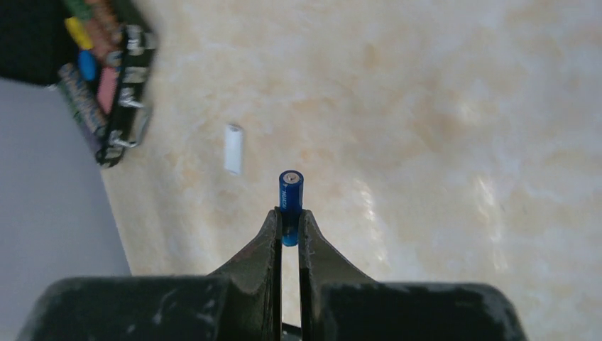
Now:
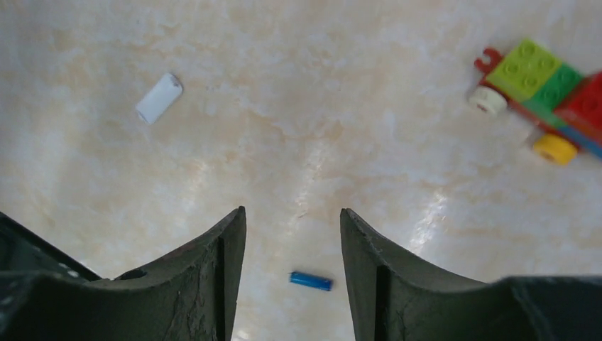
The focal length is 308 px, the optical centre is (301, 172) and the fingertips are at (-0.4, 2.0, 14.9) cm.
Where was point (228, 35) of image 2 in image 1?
[242, 60]
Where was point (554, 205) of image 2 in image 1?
out of view
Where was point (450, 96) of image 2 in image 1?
out of view
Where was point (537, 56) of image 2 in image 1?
out of view
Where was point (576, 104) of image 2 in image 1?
out of view
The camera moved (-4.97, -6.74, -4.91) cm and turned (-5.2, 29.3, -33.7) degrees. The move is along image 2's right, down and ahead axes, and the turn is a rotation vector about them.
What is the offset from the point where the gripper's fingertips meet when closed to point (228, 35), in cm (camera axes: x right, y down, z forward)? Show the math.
Same point in image 1: (242, 60)
Lens distortion: small
With the camera's turn undone = (242, 60) rotated by (5.2, -29.3, 33.7) degrees = (158, -68)
Shift in y = -68 - 35 = -103 px
Pixels from centre = -68 - 172 = -240 px
Depth = (focal length * move down - pixels from centre * move ahead) / shift = (308 * (-6.74) - (-240) * (-4.91)) / (-103) = (-2075.92 - 1178.4) / (-103) = -3254.32 / (-103) = 31.6 cm
Right of the camera = (x - centre x) * depth / focal length = (228 - 301) * 31.6 / 308 = -7.5 cm
Down from the camera = (y - centre y) * depth / focal length = (35 - 172) * 31.6 / 308 = -14.1 cm
From the fingertips = (right, down, depth) - fingertips = (-7.5, -14.1, 31.6) - (-0.4, 2.0, 14.9) = (-7.1, -16.1, 16.7) cm
Between the fingers? no
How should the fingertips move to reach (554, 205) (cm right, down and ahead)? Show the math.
Same point in image 1: out of view, so can't triangulate
Estimated depth: about 26.2 cm
Right of the camera: about 21.9 cm
Down from the camera: about 2.9 cm
From the fingertips = (right, down, depth) - fingertips = (21.9, 2.9, 26.2) - (-0.4, 2.0, 14.9) = (22.3, 0.9, 11.3) cm
Between the fingers? no
